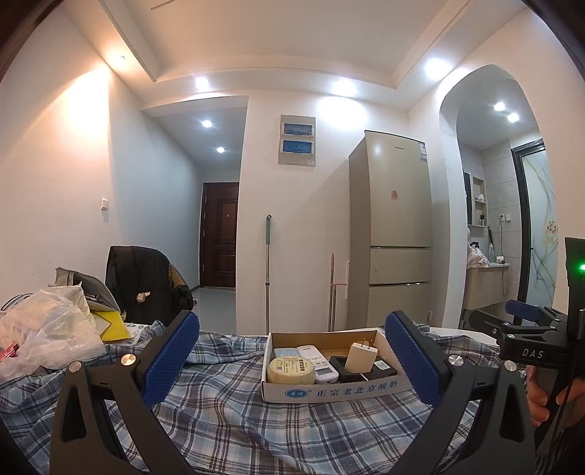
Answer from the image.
Estimate the true distance between the shallow cardboard box @ (331, 392) and the surface at (311, 353). Answer in millimetres.
135 mm
What's the z-distance of the dark jacket @ (146, 281) from the camera? Answer in millimetres.
1270 mm
Not the pixel distance, the real one: how far is the blue plaid cloth @ (234, 413) from the round cream tin @ (291, 370)? Answer in millimetres.
106 mm
Need depth of the shallow cardboard box @ (331, 392) from the camera. Answer in millimetres.
266 mm
Camera-to-round cream tin @ (291, 370) range? Answer in millimetres.
289 mm
Compared to the blue plaid cloth @ (234, 413), how much farther from the lens is the surface at (261, 293)? Answer in millimetres.
1608 mm
Give the depth of the white plug adapter @ (361, 357) relative to the camera. Answer in millimetres.
322 mm
How far from the camera would you say the surface at (296, 197) is? Answer in millimetres.
1861 mm
